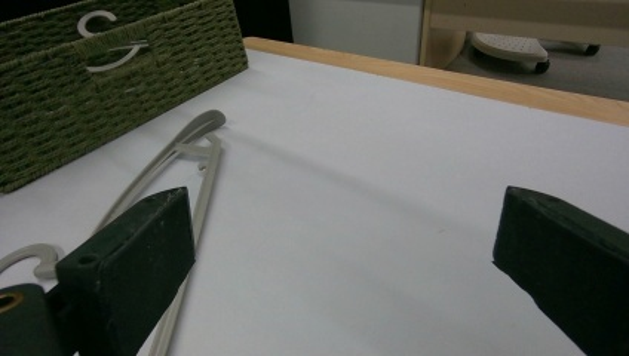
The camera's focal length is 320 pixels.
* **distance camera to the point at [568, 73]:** 1558 mm.
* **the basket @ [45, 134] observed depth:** 367 mm.
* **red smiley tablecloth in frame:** No.
